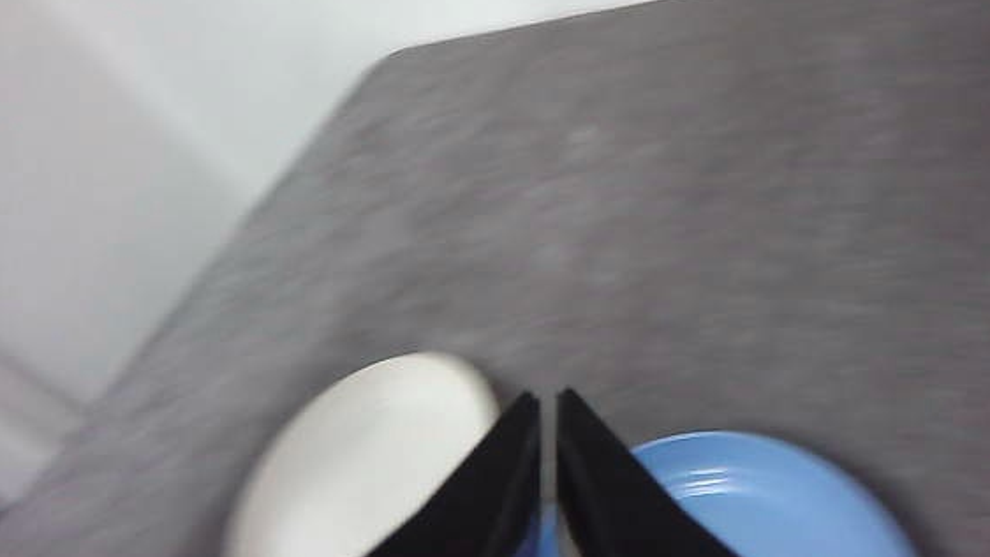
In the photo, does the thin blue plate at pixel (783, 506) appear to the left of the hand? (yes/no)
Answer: No
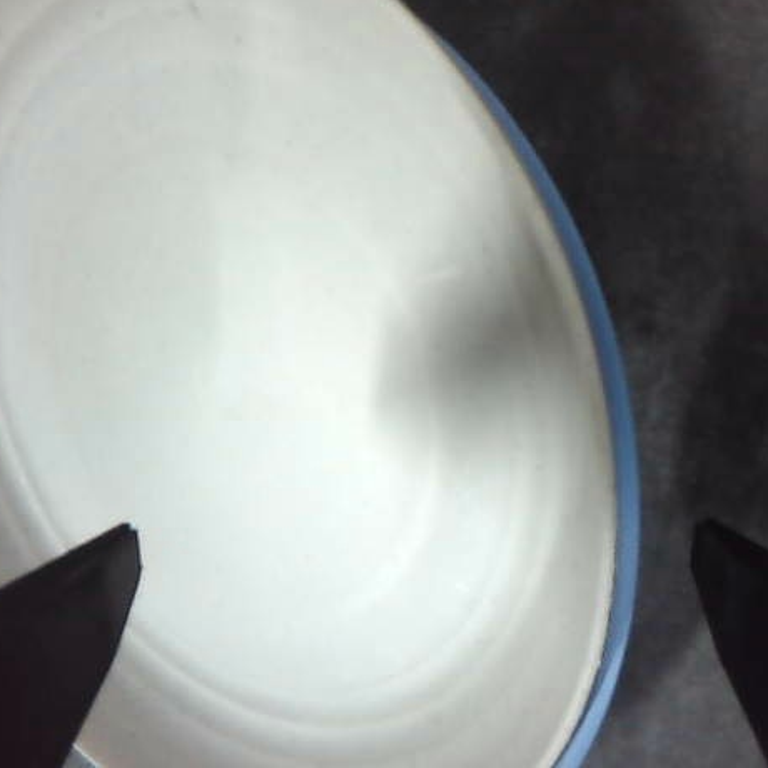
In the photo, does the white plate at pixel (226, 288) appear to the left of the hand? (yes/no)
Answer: Yes
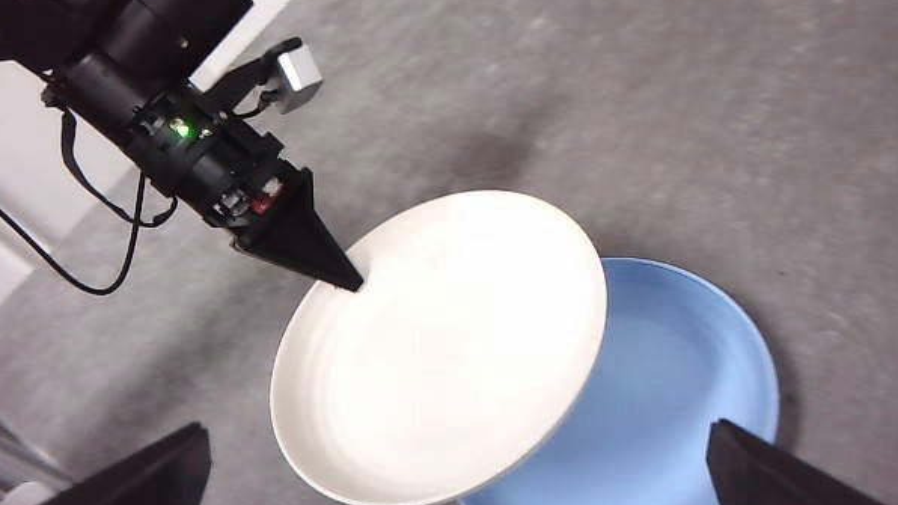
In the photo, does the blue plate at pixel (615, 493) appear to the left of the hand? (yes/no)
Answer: No
